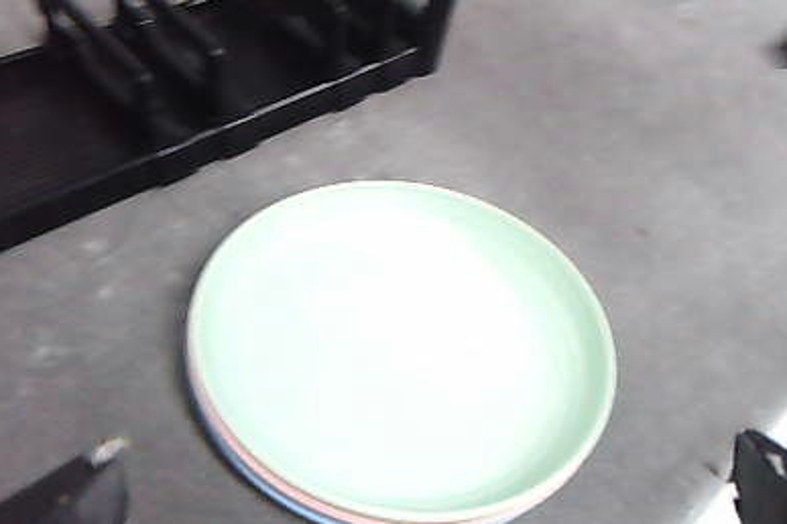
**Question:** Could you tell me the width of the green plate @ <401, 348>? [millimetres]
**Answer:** The green plate @ <401, 348>: about 212mm.

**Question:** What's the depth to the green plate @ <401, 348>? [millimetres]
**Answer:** Maybe 476mm.

